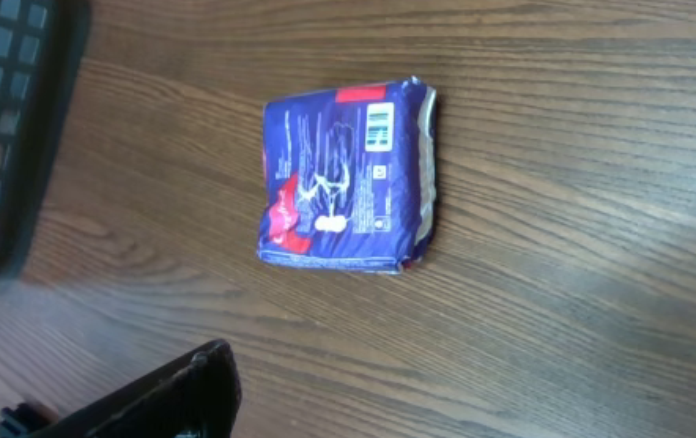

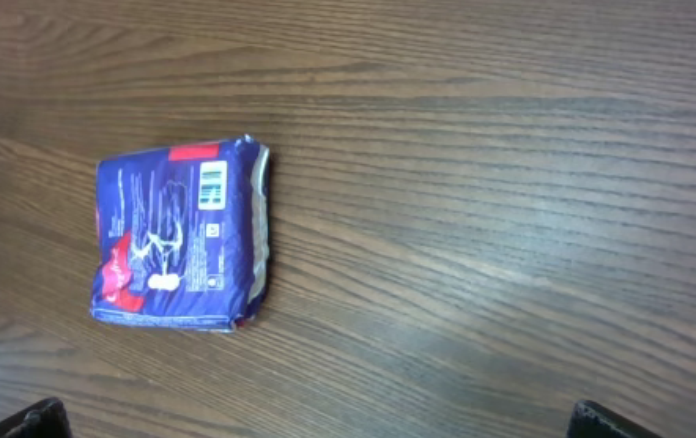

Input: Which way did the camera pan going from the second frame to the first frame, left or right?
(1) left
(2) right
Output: 1
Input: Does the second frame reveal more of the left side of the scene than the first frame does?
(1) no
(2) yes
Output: 1
